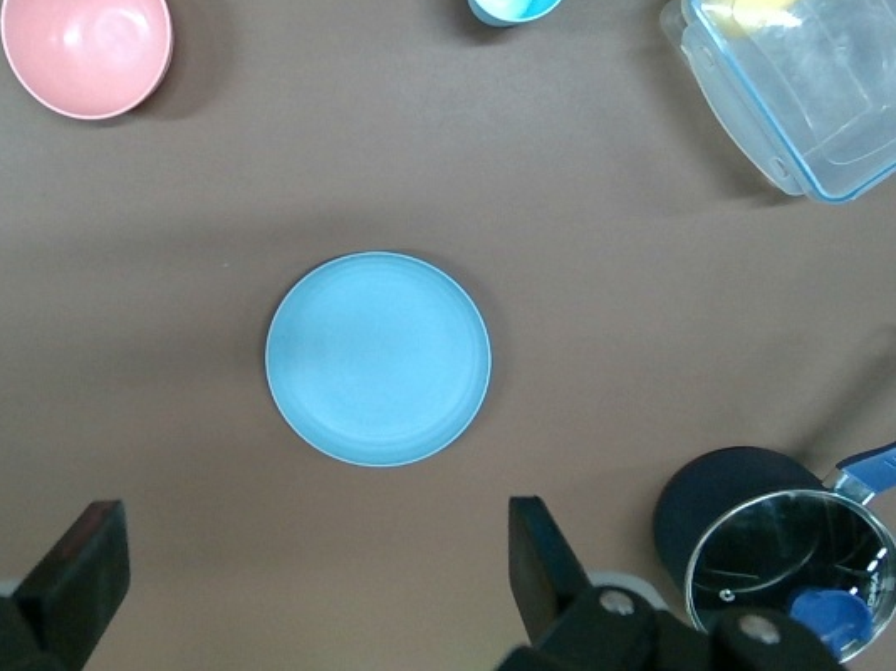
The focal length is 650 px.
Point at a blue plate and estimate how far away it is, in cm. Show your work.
Position in the image: (380, 343)
Endpoints: (265, 358), (490, 358)
Size in the image = 490 - 265 = 225 px
Actual size ≈ 20.3 cm
Depth = focal length · actual size / size in the image = 650 · 20.3 / 225 = 58.6 cm
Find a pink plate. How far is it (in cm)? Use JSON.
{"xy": [84, 12], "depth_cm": 53.6}
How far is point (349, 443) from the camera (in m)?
0.607
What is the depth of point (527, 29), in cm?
53.1
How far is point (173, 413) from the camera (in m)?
0.621
